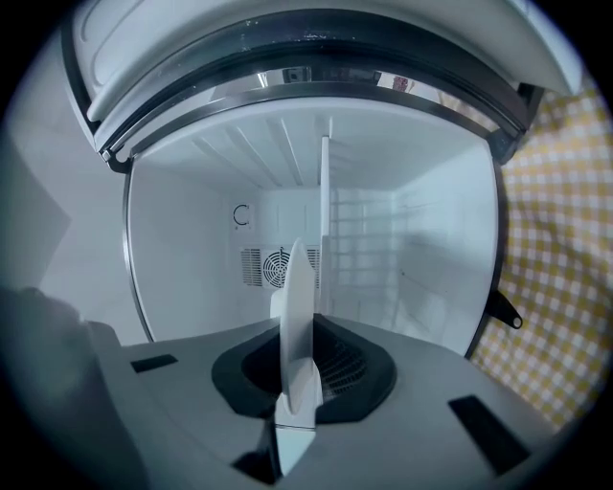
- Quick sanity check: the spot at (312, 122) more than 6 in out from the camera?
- no
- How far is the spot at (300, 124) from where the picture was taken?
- 104 mm
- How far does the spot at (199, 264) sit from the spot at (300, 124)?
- 268 mm
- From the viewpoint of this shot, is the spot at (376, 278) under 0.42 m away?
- yes
